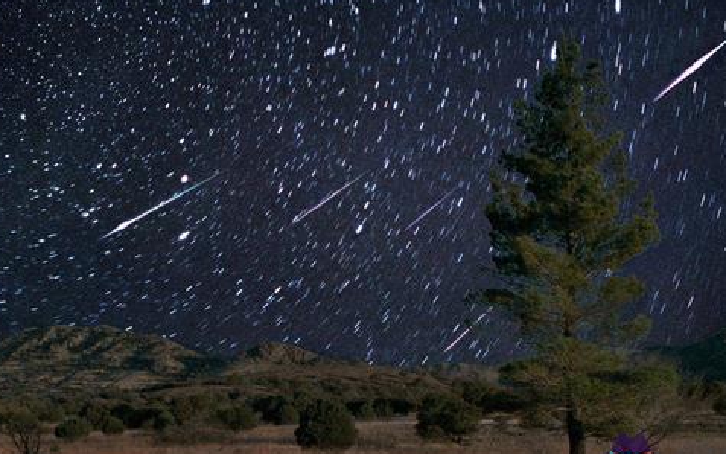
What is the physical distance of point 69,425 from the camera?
39.3 metres

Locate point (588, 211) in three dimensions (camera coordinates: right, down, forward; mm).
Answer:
(5649, -401, 20736)

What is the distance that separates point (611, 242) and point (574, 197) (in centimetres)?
153

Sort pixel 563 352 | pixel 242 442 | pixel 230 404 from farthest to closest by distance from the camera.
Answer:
pixel 230 404 → pixel 242 442 → pixel 563 352

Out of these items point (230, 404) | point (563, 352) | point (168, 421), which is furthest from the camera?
point (230, 404)

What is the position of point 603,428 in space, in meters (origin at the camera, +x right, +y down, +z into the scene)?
(5.99, 5.02, 20.65)

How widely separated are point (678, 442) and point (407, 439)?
11.3m

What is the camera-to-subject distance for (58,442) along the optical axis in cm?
3760

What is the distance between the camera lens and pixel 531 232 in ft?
70.9

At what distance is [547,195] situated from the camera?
21.3 meters

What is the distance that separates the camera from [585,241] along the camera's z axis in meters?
21.4

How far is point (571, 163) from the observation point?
21300 mm

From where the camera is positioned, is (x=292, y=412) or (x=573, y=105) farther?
(x=292, y=412)

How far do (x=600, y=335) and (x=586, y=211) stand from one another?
10.7 feet

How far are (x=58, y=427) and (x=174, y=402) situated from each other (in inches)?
587

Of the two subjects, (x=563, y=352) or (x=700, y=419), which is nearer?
(x=563, y=352)

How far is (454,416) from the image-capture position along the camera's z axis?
114 feet

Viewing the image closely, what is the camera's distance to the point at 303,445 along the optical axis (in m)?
32.5

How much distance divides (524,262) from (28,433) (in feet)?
66.0

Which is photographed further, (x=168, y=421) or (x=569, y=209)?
(x=168, y=421)

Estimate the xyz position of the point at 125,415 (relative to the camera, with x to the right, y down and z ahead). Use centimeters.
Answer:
(-1443, 1142, 5056)

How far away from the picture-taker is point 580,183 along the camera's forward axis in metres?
21.1

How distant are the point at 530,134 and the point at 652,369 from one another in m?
6.67
